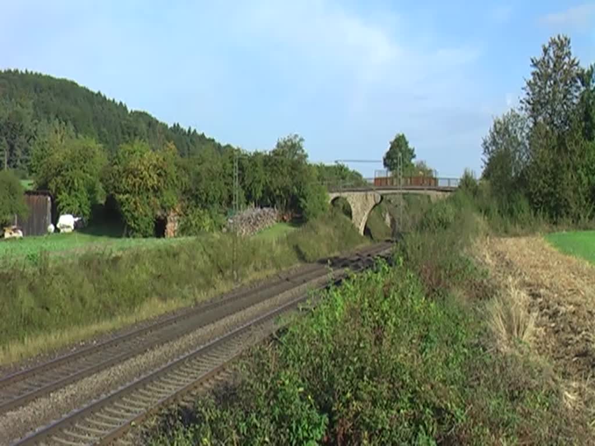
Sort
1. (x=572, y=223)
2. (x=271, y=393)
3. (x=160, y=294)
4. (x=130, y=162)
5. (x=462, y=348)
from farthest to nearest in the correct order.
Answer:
(x=130, y=162)
(x=572, y=223)
(x=160, y=294)
(x=462, y=348)
(x=271, y=393)

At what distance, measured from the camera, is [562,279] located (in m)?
14.3

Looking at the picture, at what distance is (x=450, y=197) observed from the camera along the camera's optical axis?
36.6 meters

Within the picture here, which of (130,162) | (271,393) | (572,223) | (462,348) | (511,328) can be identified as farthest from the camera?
(130,162)

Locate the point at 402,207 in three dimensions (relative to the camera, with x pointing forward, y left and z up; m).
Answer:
(66.75, -11.69, 1.78)

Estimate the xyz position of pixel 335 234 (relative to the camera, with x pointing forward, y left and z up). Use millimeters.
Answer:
(49531, -3149, -937)

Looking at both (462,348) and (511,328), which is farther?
(511,328)

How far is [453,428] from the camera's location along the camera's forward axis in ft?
16.5

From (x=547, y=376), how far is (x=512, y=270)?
9496 mm

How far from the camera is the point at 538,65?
119 ft

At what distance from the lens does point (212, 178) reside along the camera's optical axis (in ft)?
195

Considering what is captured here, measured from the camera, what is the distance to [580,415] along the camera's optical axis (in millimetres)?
6062

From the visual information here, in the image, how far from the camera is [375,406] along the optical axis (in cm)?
512

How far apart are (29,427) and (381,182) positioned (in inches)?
2537

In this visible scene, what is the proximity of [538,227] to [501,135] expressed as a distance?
1223 cm

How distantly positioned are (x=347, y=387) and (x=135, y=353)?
804cm

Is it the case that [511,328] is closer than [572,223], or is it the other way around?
[511,328]

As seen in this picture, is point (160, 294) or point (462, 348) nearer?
point (462, 348)

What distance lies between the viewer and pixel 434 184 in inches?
2435

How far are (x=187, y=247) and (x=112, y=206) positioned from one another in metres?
43.0

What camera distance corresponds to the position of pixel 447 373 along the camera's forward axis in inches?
224

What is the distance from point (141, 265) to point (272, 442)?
16.5m

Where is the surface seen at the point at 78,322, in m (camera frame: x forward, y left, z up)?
(15.72, 5.74, -2.62)
